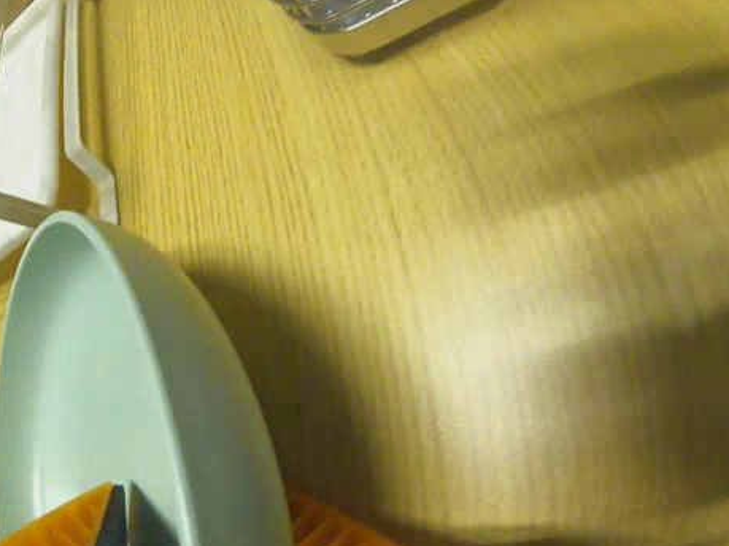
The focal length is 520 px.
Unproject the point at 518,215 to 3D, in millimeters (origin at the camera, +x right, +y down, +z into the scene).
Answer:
(40, -16, 129)

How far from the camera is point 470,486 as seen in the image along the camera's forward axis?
0.381ft

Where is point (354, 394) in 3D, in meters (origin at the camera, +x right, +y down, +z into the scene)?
(-0.001, 0.037, 0.138)

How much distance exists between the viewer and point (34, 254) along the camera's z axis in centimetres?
15.2

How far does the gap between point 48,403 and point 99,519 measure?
4.11 inches

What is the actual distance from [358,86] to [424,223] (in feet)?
0.199

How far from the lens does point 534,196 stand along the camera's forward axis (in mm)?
128

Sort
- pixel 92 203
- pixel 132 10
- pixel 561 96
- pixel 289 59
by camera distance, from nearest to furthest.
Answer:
pixel 561 96 < pixel 289 59 < pixel 92 203 < pixel 132 10

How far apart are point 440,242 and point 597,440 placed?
7.0 cm

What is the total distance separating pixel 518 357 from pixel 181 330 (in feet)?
0.256

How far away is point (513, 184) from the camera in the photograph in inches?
5.17

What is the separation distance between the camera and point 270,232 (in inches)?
6.56

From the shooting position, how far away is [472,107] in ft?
0.465

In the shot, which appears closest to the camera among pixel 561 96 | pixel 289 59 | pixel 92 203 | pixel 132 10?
pixel 561 96

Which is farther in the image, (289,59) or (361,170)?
(289,59)

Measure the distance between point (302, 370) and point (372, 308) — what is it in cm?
2.9

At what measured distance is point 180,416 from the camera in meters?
0.077

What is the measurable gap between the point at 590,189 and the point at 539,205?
15 mm

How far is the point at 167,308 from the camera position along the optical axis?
93 mm

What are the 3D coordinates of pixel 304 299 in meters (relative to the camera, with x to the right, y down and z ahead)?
(-0.018, 0.009, 0.154)

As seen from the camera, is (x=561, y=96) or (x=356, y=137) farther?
(x=356, y=137)

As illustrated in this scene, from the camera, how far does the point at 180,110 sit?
0.207 metres

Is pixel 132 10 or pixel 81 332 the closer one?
pixel 81 332
